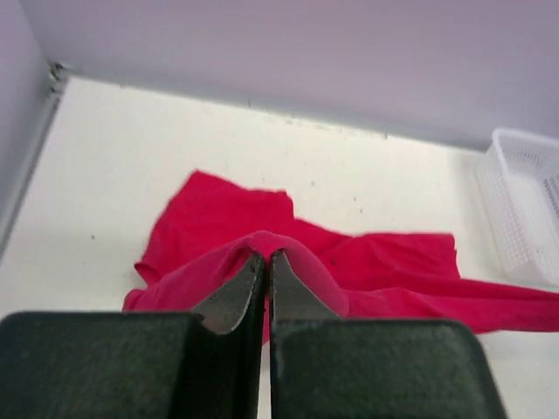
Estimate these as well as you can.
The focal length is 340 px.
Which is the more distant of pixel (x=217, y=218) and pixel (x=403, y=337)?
pixel (x=217, y=218)
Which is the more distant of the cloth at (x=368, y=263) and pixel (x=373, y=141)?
pixel (x=373, y=141)
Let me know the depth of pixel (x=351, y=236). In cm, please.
61.3 cm
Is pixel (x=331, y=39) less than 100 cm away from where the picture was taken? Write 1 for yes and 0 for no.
1
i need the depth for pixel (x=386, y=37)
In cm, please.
59.7 cm
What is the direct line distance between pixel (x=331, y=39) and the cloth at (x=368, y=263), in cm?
40.1 cm
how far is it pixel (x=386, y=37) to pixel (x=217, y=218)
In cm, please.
43.4 cm
